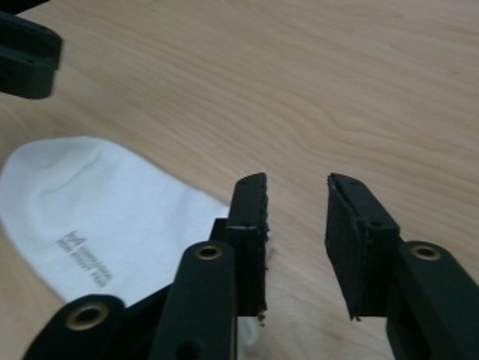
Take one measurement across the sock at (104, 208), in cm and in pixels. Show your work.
Real span ≈ 8.7 cm
Endpoints: (57, 293), (134, 155)
Apparent span = √((134 - 57)² + (293 - 155)²) = 158 px
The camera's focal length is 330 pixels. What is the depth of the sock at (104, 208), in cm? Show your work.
Distance from the camera = focal length · real span / apparent span = 330 · 8.7 / 158 = 18.2 cm
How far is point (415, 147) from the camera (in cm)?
19.5
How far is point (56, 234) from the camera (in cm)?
17.8
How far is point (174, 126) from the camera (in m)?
0.234
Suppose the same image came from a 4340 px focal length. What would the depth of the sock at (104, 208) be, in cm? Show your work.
Distance from the camera = focal length · real span / apparent span = 4340 · 8.7 / 158 = 239.0 cm
